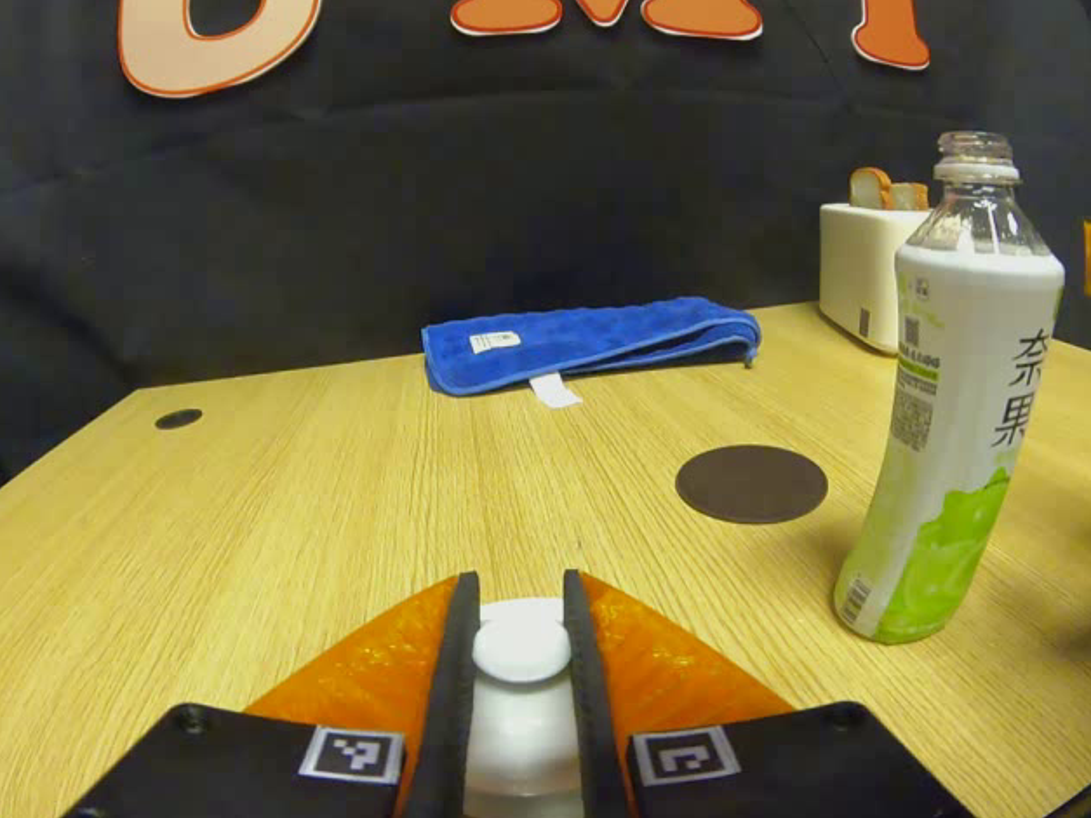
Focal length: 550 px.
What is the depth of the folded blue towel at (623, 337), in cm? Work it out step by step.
Real size ≈ 34.9 cm
Edges: (423, 363), (755, 321)
Size in pixels = √((755 − 423)² + (363 − 321)²) = 335 px
Distance from the camera = focal length × real size ÷ size in pixels = 550 × 34.9 ÷ 335 = 57.3 cm
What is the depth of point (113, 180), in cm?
48.6
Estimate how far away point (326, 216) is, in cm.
55.6
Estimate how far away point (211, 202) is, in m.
0.525
